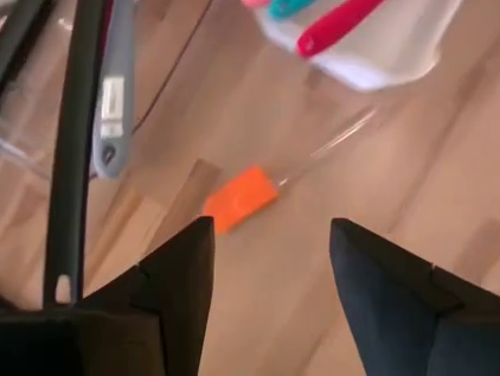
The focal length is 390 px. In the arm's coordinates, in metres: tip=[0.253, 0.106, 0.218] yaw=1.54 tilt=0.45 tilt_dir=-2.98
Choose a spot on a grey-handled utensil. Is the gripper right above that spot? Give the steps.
Grey-handled utensil: at (114, 90)
Spot straight below the gripper: (275, 213)
Error right in the picture ≈ -0.093 m
Error up in the picture ≈ 0.074 m
Picture right, in the arm's axes = (cos(yaw), sin(yaw)) = (cos(1.54), sin(1.54)) = (0.031, 1.000)
Picture up, in the arm's axes = (-sin(yaw), cos(yaw)) = (-1.000, 0.031)
Move = error right · picture right + error up · picture up = -0.093 · (0.031, 1.000) + 0.074 · (-1.000, 0.031) = (-0.077, -0.091) m
New position = tip + move = (0.253, 0.106) + (-0.077, -0.091) = (0.176, 0.015) m
Length of the move = √((-0.077)² + (-0.091)²) = 0.119 m
Lined up (within 0.02 m)? 0.119 ≥ 0.02, so no
